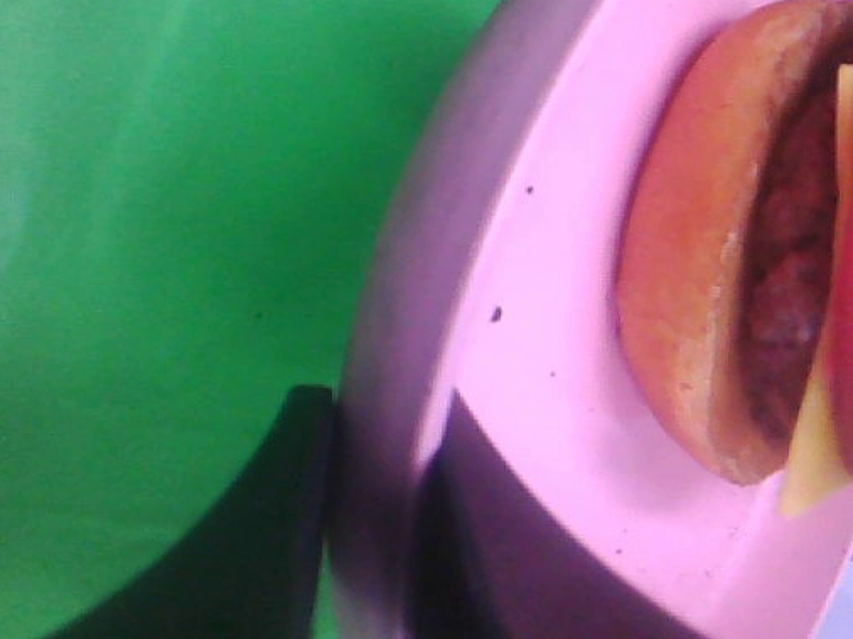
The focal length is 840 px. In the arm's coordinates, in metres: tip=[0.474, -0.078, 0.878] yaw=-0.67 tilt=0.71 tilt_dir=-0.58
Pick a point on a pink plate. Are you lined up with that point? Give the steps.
Pink plate: at (565, 56)
Going straight down, the gripper lands at: (37, 239)
Offset right in the image: about 0.007 m
Offset up in the image: about 0.056 m
Image right, in the arm's axes = (cos(yaw), sin(yaw)) = (cos(-0.67), sin(-0.67)) = (0.784, -0.621)
Image up, in the arm's axes = (-sin(yaw), cos(yaw)) = (0.621, 0.784)
Move = offset right * image right + offset up * image up = 0.007 * (0.784, -0.621) + 0.056 * (0.621, 0.784) = (0.040, 0.040) m
Goal = tip + move = (0.474, -0.078) + (0.040, 0.040) = (0.514, -0.038) m
Distance to move = sqrt(0.040^2 + 0.040^2) = 0.057 m
Lined up (within 0.02 m)? 0.057 >= 0.02, so no
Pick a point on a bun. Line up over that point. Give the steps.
Bun: at (685, 231)
Going straight down, the gripper lands at: (37, 239)
Offset right in the image: about 0.070 m
Offset up in the image: about 0.020 m
Image right, in the arm's axes = (cos(yaw), sin(yaw)) = (cos(-0.67), sin(-0.67)) = (0.784, -0.621)
Image up, in the arm's axes = (-sin(yaw), cos(yaw)) = (0.621, 0.784)
Move = offset right * image right + offset up * image up = 0.070 * (0.784, -0.621) + 0.020 * (0.621, 0.784) = (0.067, -0.028) m
Goal = tip + move = (0.474, -0.078) + (0.067, -0.028) = (0.541, -0.106) m
Distance to move = sqrt(0.067^2 + (-0.028)^2) = 0.073 m
Lined up before moving (within 0.02 m)? 0.073 >= 0.02, so no
